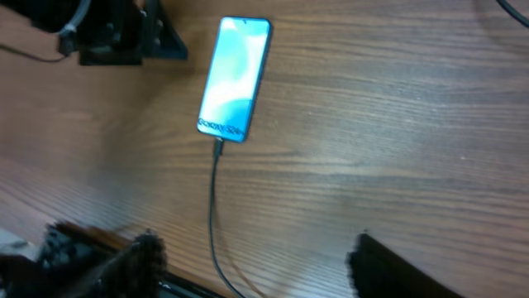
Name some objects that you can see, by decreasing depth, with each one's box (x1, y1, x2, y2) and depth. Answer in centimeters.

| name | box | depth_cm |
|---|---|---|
| black charging cable | [208, 138, 245, 298] | 35.8 |
| blue smartphone | [197, 17, 272, 142] | 34.6 |

